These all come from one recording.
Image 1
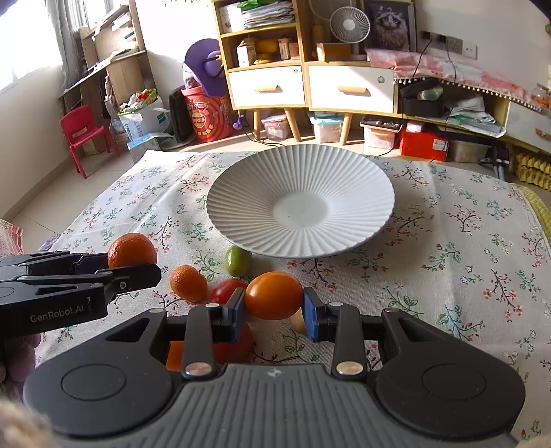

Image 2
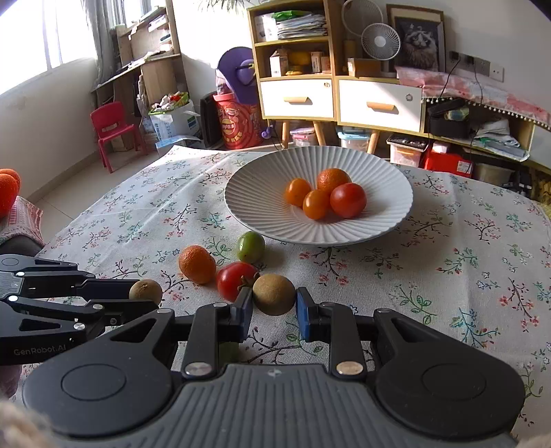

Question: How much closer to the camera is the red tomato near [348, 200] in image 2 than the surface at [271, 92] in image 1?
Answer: 76.9 centimetres

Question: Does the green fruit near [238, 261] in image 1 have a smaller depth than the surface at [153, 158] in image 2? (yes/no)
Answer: yes

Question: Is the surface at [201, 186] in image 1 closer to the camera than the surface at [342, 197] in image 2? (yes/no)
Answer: no

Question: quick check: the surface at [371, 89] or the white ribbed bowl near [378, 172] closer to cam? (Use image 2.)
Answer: the white ribbed bowl near [378, 172]

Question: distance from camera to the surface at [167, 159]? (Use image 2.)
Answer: about 50.6 centimetres

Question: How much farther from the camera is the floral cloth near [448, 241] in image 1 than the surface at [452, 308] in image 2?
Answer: 6.3 centimetres

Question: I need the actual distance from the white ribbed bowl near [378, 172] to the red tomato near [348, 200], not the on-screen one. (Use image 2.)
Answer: about 8.5 centimetres

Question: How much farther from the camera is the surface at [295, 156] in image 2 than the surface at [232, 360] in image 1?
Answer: 17.1 centimetres

